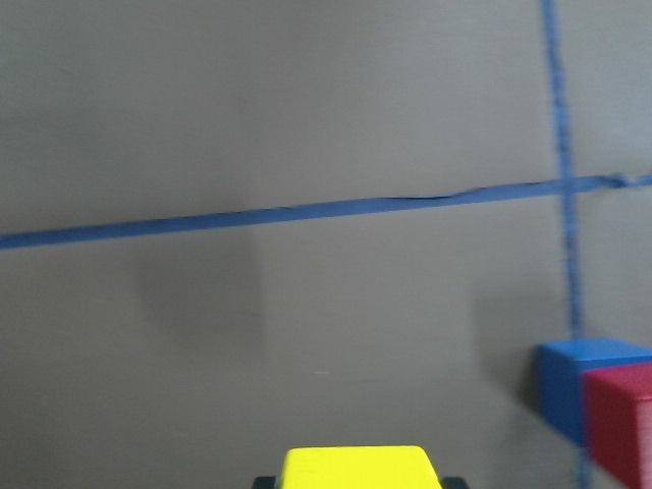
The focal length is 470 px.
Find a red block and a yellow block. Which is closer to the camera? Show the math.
Red block: pixel (616, 391), depth ≈ 23.6 cm
Yellow block: pixel (331, 468), depth ≈ 13.5 cm
Comparison: 13.5 < 23.6
Closer: yellow block
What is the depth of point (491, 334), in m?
0.309
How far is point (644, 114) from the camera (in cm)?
31.4
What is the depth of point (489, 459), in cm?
30.6
